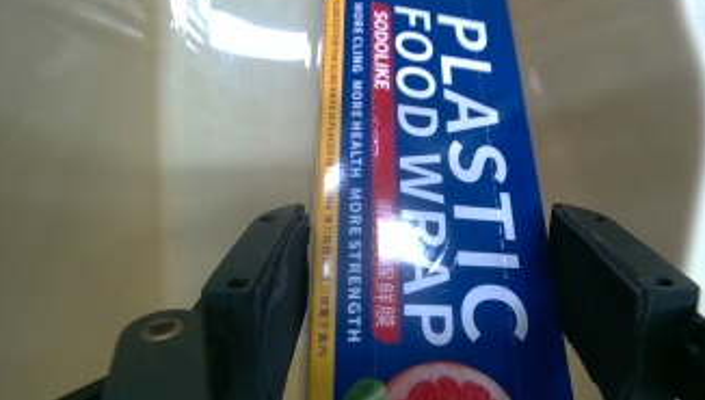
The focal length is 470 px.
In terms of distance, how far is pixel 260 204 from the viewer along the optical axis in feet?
0.77

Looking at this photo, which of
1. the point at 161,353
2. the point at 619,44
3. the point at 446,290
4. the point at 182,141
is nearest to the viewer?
the point at 161,353

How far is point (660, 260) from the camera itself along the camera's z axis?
0.243 ft

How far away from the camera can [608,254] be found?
7.7cm

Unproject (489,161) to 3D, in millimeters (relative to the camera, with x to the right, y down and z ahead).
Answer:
(28, -8, 95)

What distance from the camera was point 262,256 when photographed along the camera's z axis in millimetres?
80

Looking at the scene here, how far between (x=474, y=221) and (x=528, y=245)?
12mm

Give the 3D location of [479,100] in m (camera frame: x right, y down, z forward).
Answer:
(0.028, -0.022, 0.101)

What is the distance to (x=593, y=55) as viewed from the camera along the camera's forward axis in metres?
0.13

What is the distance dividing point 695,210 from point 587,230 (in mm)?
32

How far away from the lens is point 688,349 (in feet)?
0.21

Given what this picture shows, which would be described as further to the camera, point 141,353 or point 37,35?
point 37,35

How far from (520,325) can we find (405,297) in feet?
0.07

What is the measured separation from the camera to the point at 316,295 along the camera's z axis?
8.3 cm

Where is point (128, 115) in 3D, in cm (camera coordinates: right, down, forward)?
(-8.6, -3.2, 18.7)

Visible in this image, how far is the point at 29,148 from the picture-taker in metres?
0.12

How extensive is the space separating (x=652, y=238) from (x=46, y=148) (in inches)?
5.95

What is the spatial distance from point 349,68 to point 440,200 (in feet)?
0.11

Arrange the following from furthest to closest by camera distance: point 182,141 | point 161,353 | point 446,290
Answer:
point 182,141 > point 446,290 > point 161,353

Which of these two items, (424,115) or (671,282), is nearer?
(671,282)

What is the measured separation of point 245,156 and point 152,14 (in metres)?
0.07

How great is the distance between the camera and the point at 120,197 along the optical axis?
18.0cm
